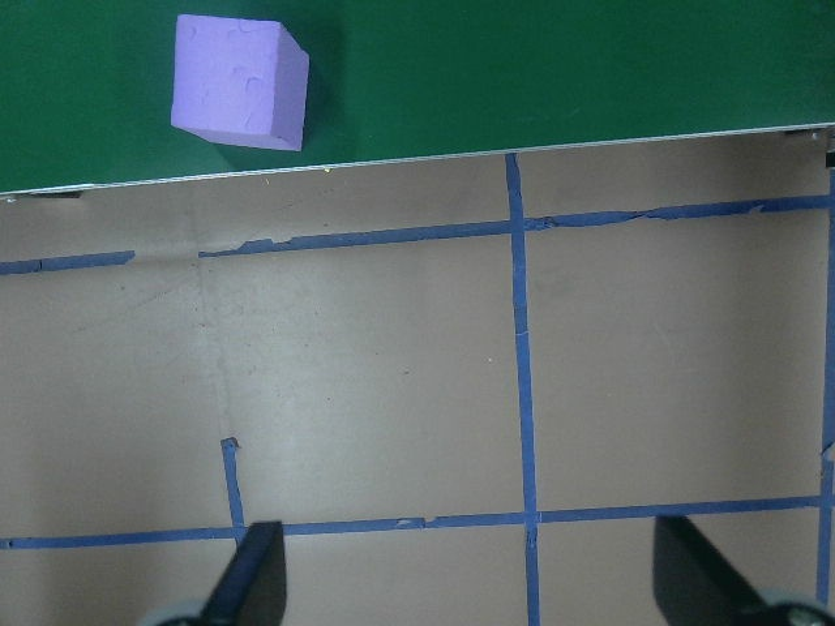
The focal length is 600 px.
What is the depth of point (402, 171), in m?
0.46
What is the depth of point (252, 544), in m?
0.13
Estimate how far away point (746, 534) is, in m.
0.50
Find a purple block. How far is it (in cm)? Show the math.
Pixel: (240, 81)
Opposite edges: (174, 77), (307, 88)
Span in the image = sqrt((307 - 174)^2 + (88 - 77)^2) = 133 px
Physical span ≈ 7.6 cm
Distance from the camera = focal length * physical span / span in the image = 600 * 7.6 / 133 = 34.3 cm
